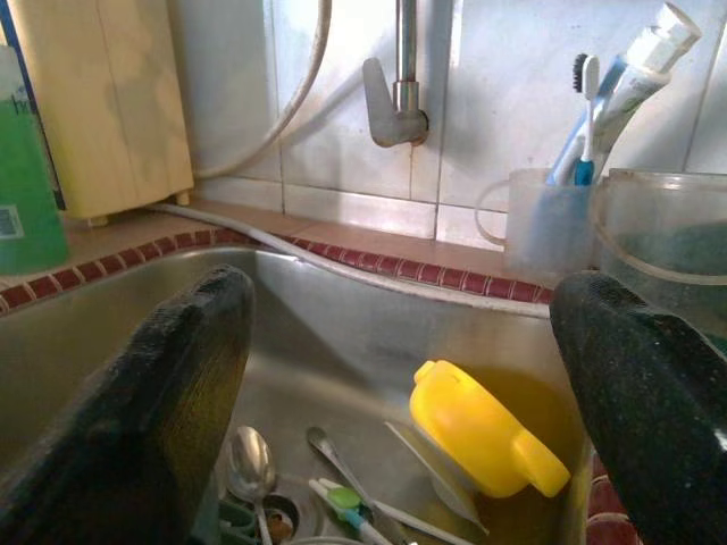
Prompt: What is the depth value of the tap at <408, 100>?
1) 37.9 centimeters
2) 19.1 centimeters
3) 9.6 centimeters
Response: 1

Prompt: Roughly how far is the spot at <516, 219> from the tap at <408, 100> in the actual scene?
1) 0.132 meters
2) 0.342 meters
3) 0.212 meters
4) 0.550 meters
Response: 1

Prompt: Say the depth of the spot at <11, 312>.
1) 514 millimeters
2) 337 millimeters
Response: 2

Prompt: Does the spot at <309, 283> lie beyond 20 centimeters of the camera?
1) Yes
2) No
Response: 1

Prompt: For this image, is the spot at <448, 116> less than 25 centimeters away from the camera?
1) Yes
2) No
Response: 2

